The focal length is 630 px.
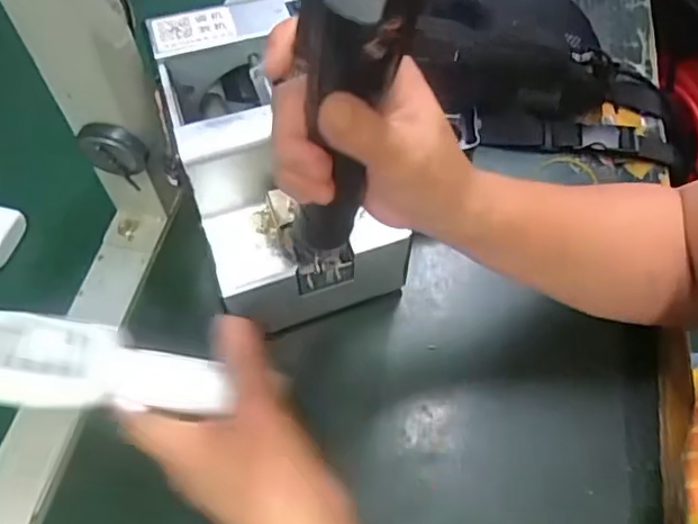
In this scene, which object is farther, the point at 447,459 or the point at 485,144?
the point at 485,144

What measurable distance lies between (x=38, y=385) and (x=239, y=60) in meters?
0.22

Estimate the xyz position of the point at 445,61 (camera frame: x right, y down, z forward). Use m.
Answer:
(0.081, -0.169, 0.511)

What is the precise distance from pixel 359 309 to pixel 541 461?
0.16 metres

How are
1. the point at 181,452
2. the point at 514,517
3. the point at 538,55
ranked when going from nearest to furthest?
the point at 181,452, the point at 514,517, the point at 538,55

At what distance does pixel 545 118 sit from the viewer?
542mm

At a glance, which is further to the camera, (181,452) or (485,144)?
(485,144)

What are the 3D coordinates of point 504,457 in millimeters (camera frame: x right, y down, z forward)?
(107, 131, 447)

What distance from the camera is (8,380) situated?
0.36 meters

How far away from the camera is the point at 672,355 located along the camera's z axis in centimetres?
43.4

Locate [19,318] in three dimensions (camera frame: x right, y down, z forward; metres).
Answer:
(-0.185, 0.030, 0.384)

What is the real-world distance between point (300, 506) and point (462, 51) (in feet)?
1.17

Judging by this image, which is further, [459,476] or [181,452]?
[459,476]

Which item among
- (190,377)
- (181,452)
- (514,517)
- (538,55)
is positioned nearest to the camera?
(181,452)

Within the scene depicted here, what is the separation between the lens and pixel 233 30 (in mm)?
404

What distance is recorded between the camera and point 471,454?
1.476 ft

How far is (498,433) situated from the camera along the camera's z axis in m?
0.45

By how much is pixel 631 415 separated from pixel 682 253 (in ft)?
0.39

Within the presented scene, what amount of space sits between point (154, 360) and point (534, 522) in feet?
0.87

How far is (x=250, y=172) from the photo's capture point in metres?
0.40

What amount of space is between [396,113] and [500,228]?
3.64 inches

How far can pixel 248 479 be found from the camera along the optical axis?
0.33 meters

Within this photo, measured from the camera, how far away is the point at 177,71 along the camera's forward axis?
1.349 feet
